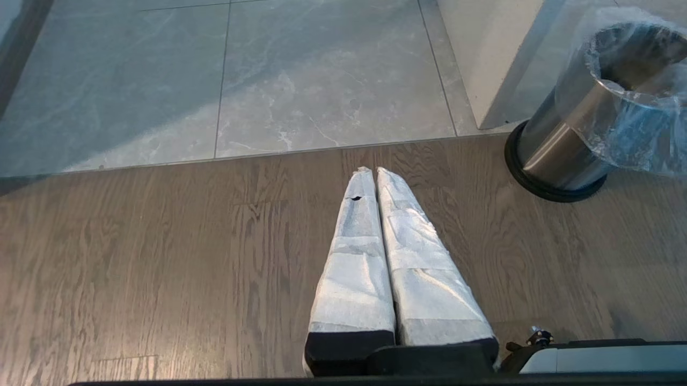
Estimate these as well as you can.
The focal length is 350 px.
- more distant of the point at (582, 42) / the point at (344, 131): The point at (344, 131).
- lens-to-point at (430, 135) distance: 34.8 inches.
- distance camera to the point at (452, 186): 32.1 inches.
